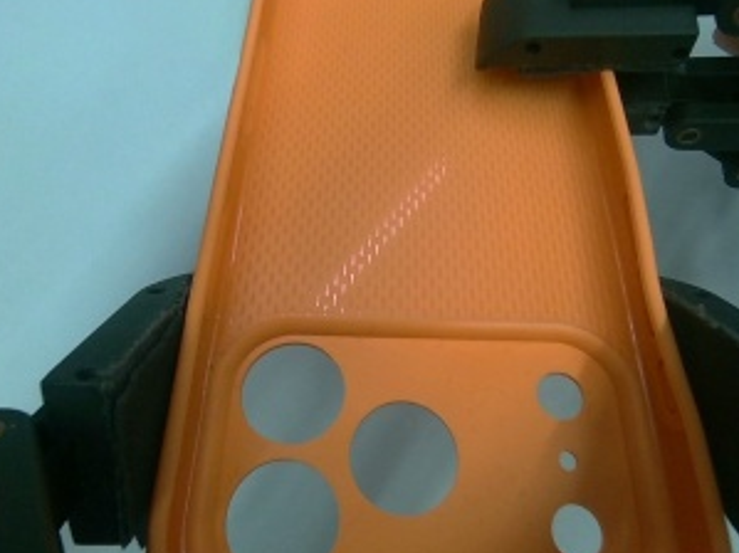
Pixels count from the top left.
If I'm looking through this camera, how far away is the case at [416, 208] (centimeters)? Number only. 9.3
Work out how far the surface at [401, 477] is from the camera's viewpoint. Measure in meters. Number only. 0.170
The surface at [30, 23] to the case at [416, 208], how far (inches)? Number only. 9.4
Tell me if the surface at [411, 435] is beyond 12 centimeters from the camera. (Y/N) Y
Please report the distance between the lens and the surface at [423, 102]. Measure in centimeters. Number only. 10.3
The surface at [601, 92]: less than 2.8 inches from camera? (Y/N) N
